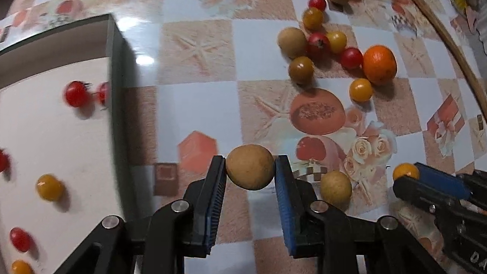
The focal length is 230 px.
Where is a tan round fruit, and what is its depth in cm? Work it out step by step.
Position in the image: (249, 164)
Edges: (226, 170), (273, 164)
Size in the image = sqrt((273 - 226)^2 + (170 - 164)^2) = 47 px
Actual size: about 2.4 cm
Depth = focal length * actual size / size in the image = 230 * 2.4 / 47 = 11.7 cm
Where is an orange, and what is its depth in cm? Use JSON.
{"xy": [378, 67], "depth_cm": 18.8}
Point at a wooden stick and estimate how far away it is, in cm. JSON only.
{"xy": [441, 28], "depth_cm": 25.9}
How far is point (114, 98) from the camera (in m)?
0.146
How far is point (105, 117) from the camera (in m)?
0.162
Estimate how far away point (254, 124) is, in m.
0.183
